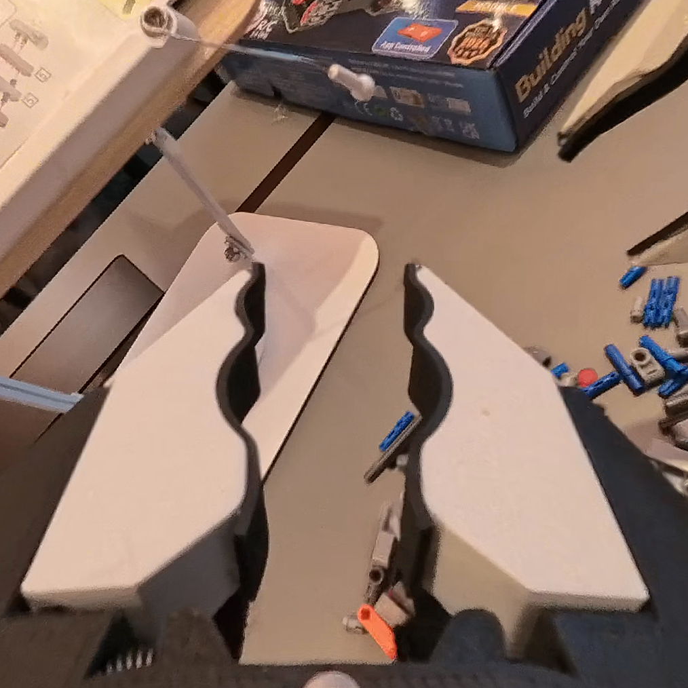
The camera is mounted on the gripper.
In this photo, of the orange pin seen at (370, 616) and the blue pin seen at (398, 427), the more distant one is the blue pin.
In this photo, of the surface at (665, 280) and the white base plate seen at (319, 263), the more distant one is the white base plate seen at (319, 263).
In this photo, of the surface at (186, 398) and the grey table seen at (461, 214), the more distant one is the grey table seen at (461, 214).
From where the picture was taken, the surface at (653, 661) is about 5.8 cm away.
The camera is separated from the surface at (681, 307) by 24.1 cm.
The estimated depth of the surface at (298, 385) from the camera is 31.6 cm.
